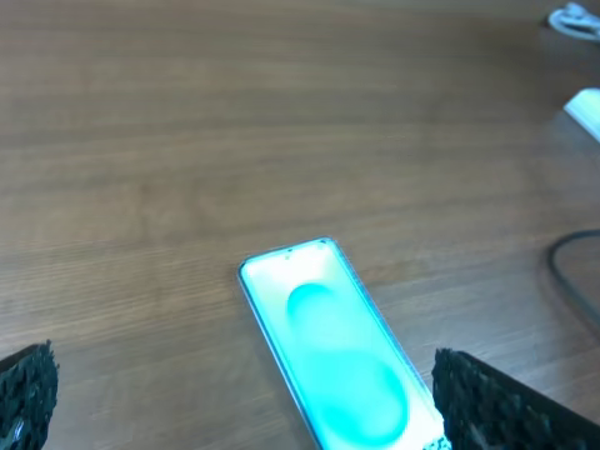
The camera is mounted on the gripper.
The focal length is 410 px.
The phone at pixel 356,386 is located 5.6in from the end effector's fingertips.
